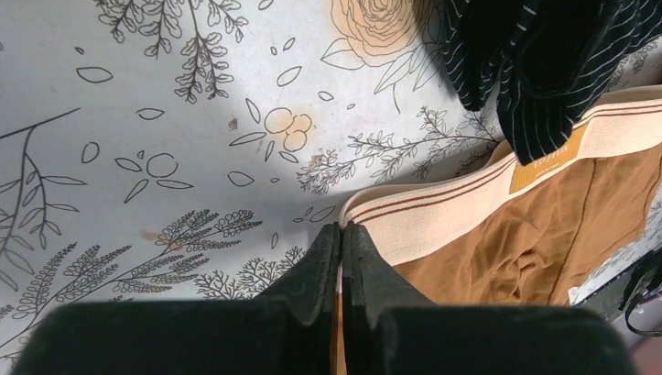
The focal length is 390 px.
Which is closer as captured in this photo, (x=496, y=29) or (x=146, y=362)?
(x=146, y=362)

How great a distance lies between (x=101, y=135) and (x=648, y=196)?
390 mm

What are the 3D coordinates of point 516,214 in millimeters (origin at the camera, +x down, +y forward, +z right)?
(16, 228, 111)

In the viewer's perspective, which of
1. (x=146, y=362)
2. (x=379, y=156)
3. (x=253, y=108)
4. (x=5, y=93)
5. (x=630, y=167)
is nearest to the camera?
(x=146, y=362)

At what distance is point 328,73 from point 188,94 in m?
0.04

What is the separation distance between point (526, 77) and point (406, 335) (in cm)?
11.7

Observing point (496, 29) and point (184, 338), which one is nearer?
point (184, 338)

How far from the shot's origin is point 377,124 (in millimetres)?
145

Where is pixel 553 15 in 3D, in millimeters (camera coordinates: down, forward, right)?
(-51, 111, 66)

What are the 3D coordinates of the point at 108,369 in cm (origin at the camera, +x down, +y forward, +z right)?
(1.4, 3.1, -1.7)

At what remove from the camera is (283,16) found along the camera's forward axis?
0.360 feet

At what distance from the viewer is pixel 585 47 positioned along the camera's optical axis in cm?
10.7

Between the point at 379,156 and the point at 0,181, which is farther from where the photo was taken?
the point at 379,156

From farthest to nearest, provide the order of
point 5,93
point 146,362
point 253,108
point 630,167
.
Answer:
point 630,167
point 253,108
point 5,93
point 146,362

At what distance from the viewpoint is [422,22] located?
0.13m

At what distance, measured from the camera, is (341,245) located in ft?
0.39

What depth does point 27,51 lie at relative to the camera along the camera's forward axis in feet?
0.29

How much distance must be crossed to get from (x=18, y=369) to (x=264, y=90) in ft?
0.32

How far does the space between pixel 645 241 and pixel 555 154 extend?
307 millimetres

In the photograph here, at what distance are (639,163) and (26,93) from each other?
0.34 meters

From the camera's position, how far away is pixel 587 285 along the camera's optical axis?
0.38m

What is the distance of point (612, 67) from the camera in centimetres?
13.6

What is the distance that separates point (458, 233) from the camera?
194 millimetres
